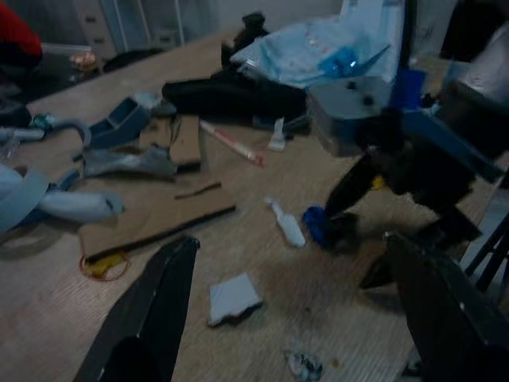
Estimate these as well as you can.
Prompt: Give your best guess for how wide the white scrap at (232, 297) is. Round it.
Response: 4 cm

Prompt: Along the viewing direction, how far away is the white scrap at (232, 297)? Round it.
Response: 25 cm

